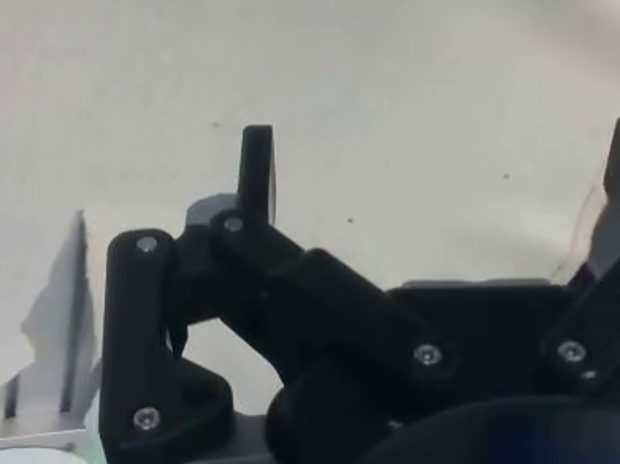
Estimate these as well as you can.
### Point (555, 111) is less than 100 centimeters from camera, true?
Yes.

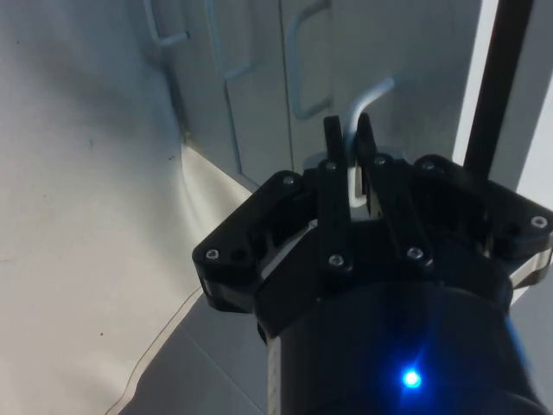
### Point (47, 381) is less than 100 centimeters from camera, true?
Yes.

